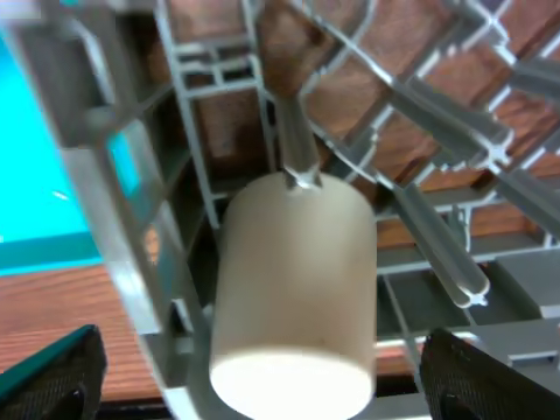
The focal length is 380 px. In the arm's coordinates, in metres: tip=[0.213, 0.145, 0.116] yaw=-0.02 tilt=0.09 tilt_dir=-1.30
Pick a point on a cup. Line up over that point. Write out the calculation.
Cup: pixel (293, 280)
Where the gripper would land: (258, 241)
Gap right in the image ≈ 0.011 m
Gap up in the image ≈ -0.006 m
Image right, in the arm's axes = (cos(yaw), sin(yaw)) = (cos(-0.02), sin(-0.02)) = (1.000, -0.020)
Image up, in the arm's axes = (-sin(yaw), cos(yaw)) = (0.020, 1.000)
Move = gap right * image right + gap up * image up = 0.011 * (1.000, -0.020) + (-0.006) * (0.020, 1.000) = (0.011, -0.006) m
New position = tip + move = (0.213, 0.145) + (0.011, -0.006) = (0.224, 0.139) m
Length of the move = sqrt(0.011^2 + (-0.006)^2) = 0.013 m
Lined up to begin with (within 0.02 m)? 0.013 < 0.02, so yes
